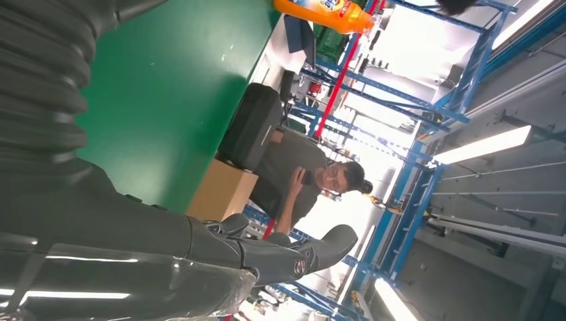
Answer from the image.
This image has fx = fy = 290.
**Question:** Which of the point at (315,160) and the point at (364,25) is at the front, depth-wise?
**Answer:** The point at (364,25)

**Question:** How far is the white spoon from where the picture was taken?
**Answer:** White spoon not found

**Question:** what is distance of the orange bottle to the camera
**Answer:** ~74.8 centimeters

